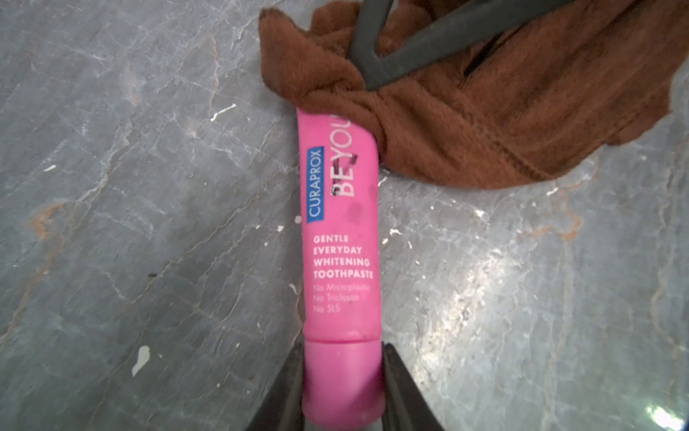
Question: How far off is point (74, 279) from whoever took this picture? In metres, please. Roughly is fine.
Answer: 0.11m

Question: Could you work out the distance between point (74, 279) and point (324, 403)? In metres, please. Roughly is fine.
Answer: 0.13m

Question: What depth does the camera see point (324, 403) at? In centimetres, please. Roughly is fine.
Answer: 7cm

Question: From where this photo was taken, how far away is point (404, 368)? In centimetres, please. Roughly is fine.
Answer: 8cm

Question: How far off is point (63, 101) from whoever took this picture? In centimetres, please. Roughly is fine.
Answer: 13cm

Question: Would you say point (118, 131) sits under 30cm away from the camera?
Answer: yes

